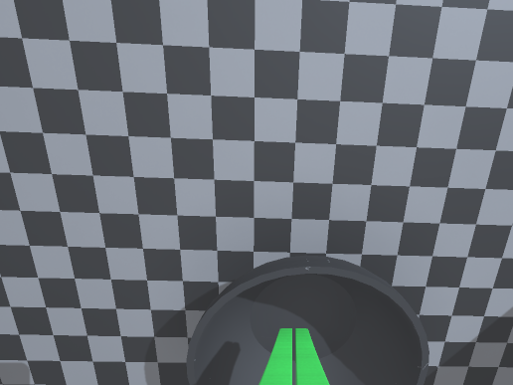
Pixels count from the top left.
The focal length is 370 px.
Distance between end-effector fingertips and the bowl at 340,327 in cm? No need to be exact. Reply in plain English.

It measures 6 centimeters.

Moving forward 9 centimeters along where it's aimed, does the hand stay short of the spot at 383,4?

No

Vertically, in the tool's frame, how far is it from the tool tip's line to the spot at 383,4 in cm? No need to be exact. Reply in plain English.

11 centimeters up in the wrist view.

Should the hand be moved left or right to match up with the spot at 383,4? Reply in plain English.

Right!

